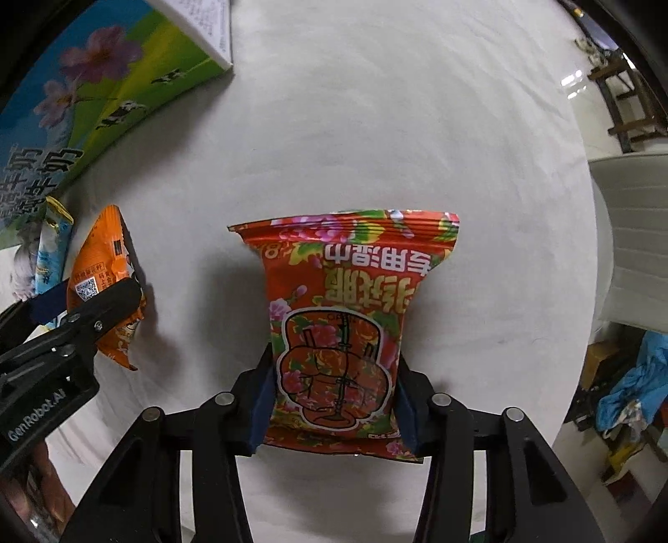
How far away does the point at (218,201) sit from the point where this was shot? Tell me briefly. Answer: Maybe 0.099 m.
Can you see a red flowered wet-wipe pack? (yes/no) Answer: Yes
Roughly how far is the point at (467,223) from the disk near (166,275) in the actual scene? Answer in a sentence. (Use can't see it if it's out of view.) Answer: can't see it
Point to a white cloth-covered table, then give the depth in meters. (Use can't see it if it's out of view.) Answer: (397,125), 0.087 m
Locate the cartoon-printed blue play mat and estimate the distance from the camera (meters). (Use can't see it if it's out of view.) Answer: can't see it
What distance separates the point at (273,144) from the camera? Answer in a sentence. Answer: It's about 0.092 m away.
